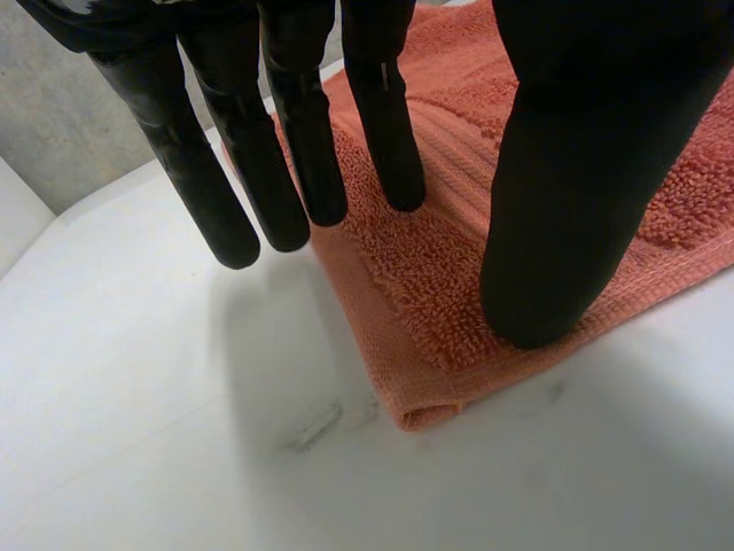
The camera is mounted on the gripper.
> Which one is deeper in the image, the spot at (77, 502) or the spot at (692, 311)?
Comparing how far the spot at (692, 311) and the spot at (77, 502) are from the camera, the farther is the spot at (77, 502).
> Which one is closer to the lens, the spot at (490, 460) or the spot at (685, 171), in this image?
Out of the spot at (490, 460) and the spot at (685, 171), closest to the camera is the spot at (490, 460).
> distance from the spot at (685, 171) to the spot at (77, 502)? Answer in m.
The distance from the spot at (685, 171) to the spot at (77, 502) is 0.197 metres.
> Give me the depth of the spot at (452, 431). Answer in m.
From the lens, the spot at (452, 431) is about 0.093 metres away.
